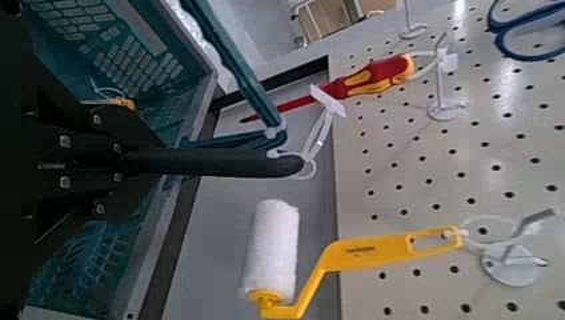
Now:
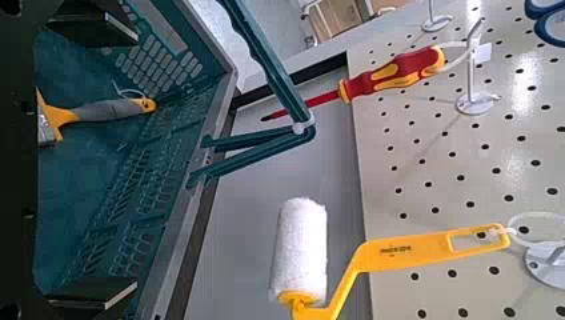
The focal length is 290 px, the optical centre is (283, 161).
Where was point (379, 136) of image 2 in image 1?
[355, 140]
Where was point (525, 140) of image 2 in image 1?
[488, 146]
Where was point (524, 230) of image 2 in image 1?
[483, 231]
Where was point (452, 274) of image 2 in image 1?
[416, 273]
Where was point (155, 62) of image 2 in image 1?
[134, 61]
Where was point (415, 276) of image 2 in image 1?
[382, 275]
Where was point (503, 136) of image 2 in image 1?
[468, 142]
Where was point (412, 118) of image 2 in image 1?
[387, 122]
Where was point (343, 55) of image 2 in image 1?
[324, 59]
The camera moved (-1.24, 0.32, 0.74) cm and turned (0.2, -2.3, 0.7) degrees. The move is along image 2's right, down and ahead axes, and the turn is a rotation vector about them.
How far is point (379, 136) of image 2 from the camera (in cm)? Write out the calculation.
Match in image 1: (355, 140)
Lens distortion: small
Without the rotation = (355, 140) rotated by (-0.2, 2.3, -0.7) degrees = (367, 140)
Shift in x = 367 - 379 = -12 px
Pixels from centre = 367 - 283 = 84 px
Depth = (focal length · move right - pixels from centre · move ahead) / shift = (290 · (-1.24) - 84 · 0.74) / (-12) = (-359.6 - 62.16) / (-12) = -421.76 / (-12) = 35.1 cm
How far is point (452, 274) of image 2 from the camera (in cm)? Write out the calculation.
Match in image 1: (416, 273)
Lens distortion: small
Without the rotation = (416, 273) rotated by (-0.2, 2.3, -0.7) degrees = (432, 275)
Shift in x = 432 - 452 = -20 px
Pixels from centre = 432 - 283 = 149 px
Depth = (focal length · move right - pixels from centre · move ahead) / shift = (290 · (-1.24) - 149 · 0.74) / (-20) = (-359.6 - 110.26) / (-20) = -469.86 / (-20) = 23.5 cm
